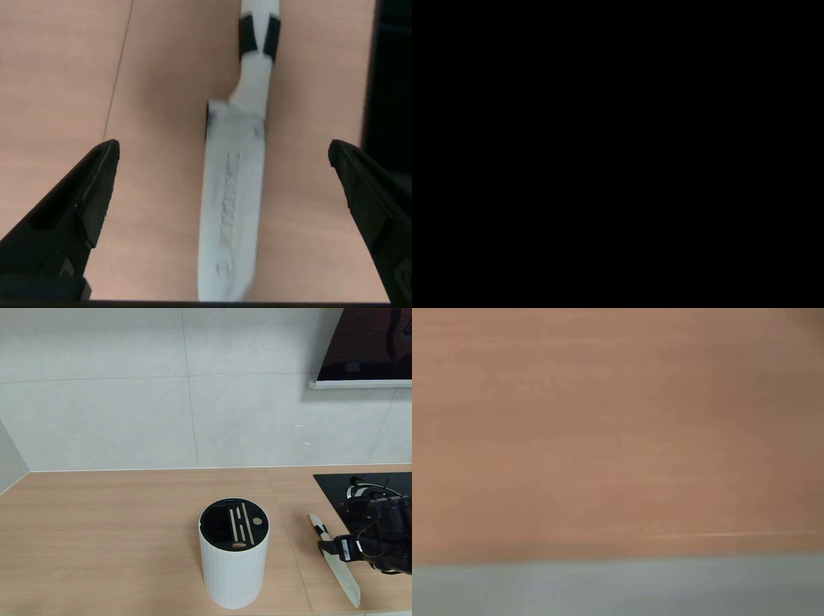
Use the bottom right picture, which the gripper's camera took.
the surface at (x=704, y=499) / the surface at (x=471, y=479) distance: 140 mm
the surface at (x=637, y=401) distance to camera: 477 mm
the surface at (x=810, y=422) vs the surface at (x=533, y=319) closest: the surface at (x=810, y=422)
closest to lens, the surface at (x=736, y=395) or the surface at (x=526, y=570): the surface at (x=526, y=570)
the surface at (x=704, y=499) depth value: 416 mm
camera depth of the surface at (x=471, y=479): 418 mm
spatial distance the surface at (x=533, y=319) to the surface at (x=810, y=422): 227 mm
